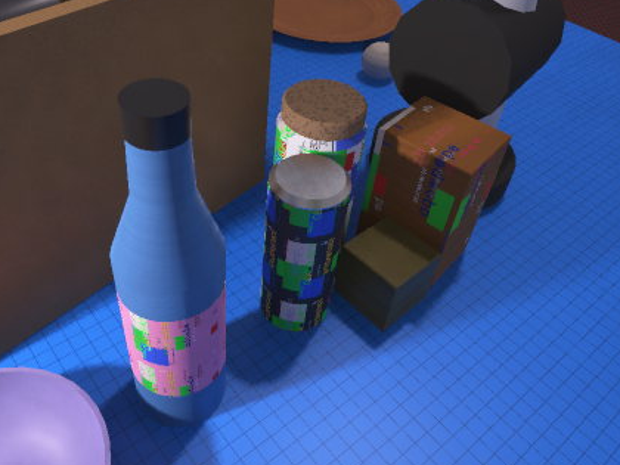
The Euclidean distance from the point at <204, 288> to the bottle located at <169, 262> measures 1.1 inches.
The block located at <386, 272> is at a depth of 16.5 inches.
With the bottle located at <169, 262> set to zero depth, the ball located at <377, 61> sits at 16.2 inches.
